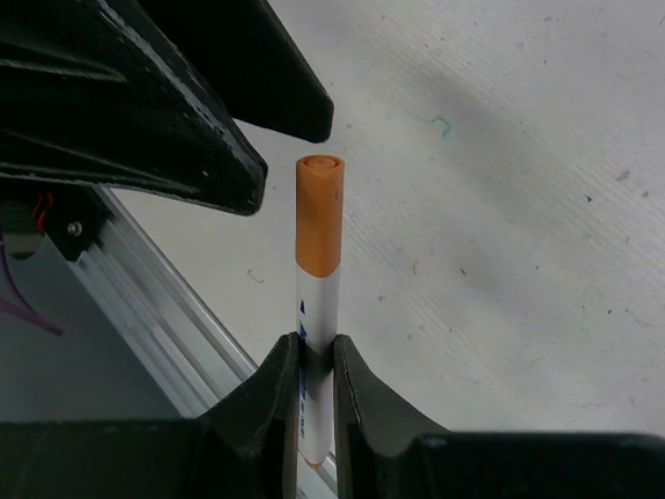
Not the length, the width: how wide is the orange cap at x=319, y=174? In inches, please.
about 0.5 inches
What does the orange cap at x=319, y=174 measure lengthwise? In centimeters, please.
about 3.2 centimeters
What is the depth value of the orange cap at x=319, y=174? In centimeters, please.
about 10.9 centimeters
